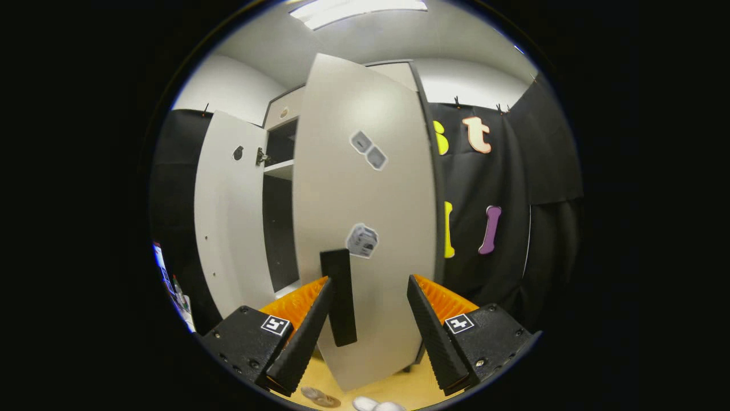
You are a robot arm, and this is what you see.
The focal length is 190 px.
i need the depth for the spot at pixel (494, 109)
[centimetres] 80.0
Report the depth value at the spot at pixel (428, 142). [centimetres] 31.3
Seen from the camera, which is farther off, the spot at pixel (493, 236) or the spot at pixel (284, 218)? spot at pixel (493, 236)
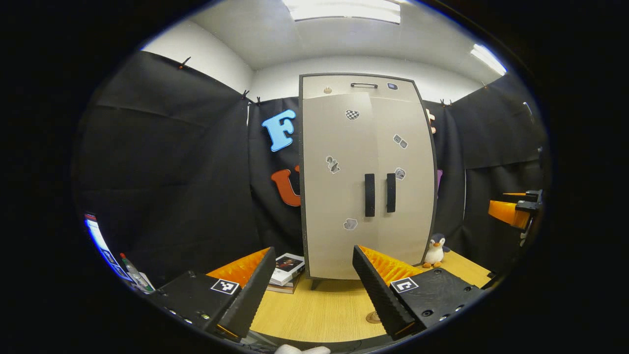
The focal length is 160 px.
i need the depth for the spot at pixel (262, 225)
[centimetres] 110.2
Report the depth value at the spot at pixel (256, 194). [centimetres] 109.2
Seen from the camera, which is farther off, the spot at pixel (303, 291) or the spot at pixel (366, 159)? spot at pixel (303, 291)
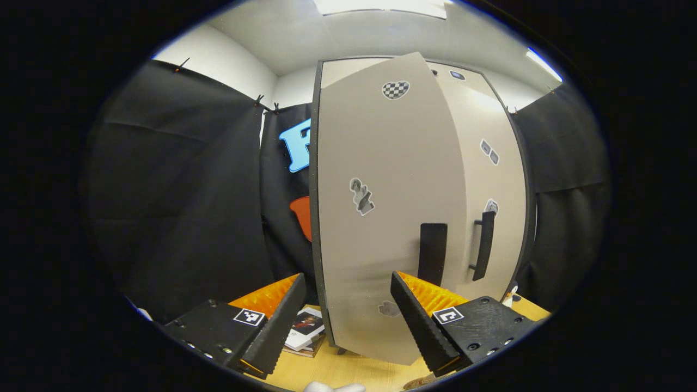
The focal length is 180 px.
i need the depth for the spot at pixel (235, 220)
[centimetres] 69.6
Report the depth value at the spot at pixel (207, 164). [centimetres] 55.8
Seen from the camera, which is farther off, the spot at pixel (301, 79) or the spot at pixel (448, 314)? spot at pixel (301, 79)
